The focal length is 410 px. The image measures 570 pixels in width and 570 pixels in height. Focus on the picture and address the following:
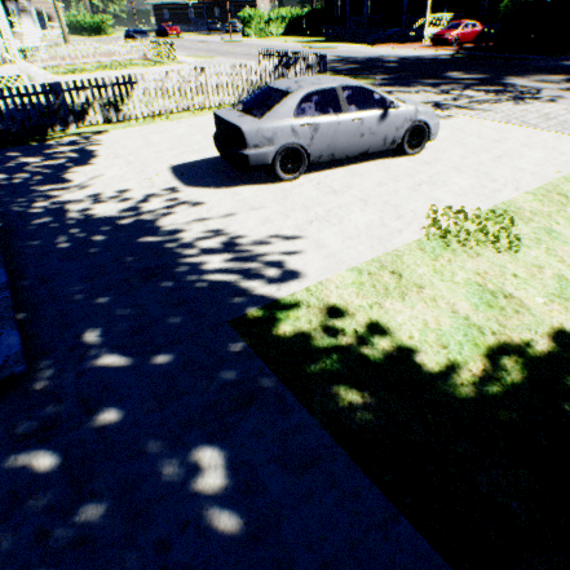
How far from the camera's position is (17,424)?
355cm

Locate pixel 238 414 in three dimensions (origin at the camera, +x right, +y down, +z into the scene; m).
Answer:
(-0.38, 1.06, 3.46)

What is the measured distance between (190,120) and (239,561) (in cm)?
1264

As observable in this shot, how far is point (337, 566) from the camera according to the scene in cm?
248

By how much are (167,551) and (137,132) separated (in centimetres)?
1157

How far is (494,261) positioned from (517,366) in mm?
1904

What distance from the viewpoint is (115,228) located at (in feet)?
21.8

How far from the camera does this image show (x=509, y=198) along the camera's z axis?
267 inches

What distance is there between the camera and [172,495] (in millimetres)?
2931

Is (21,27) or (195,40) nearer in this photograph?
(21,27)

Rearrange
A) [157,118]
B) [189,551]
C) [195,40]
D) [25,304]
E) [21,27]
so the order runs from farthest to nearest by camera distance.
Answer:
[195,40]
[21,27]
[157,118]
[25,304]
[189,551]

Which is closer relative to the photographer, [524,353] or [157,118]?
[524,353]

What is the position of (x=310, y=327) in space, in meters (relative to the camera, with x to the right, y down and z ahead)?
(0.28, 0.44, 4.32)

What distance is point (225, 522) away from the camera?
9.02 feet

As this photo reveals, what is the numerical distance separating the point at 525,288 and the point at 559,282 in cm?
46

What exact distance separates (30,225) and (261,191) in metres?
3.81

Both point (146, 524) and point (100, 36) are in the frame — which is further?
point (100, 36)

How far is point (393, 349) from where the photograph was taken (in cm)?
397

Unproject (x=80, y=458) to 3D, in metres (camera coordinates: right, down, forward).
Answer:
(-1.53, 1.30, 3.23)

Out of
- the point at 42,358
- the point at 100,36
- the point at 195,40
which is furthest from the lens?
the point at 100,36

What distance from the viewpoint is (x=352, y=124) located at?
25.9 ft

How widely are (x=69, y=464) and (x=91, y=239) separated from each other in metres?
3.94

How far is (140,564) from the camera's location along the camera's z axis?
2590 mm
